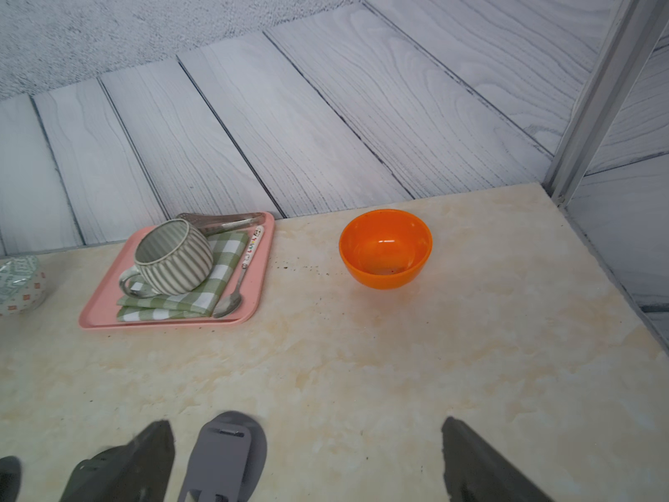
Depth-wise, the spot at (244, 458) or the spot at (564, 256): which comes first?
(1) the spot at (244, 458)
(2) the spot at (564, 256)
=> (1)
What is the distance between the camera and the spot at (377, 387)?
(1) 30 centimetres
(2) 19 centimetres
(3) 47 centimetres
(4) 12 centimetres
=> (1)
Estimate depth: the spot at (11, 305).
(1) 19 centimetres
(2) 85 centimetres
(3) 180 centimetres
(4) 40 centimetres
=> (4)
How far off is the spot at (483, 426) from whoever took this picture?
(1) 27 centimetres
(2) 43 centimetres
=> (1)
Straight-line distance, the spot at (564, 256) to the spot at (483, 426)?
(1) 50 centimetres
(2) 23 centimetres
(3) 5 centimetres
(4) 11 centimetres
=> (2)
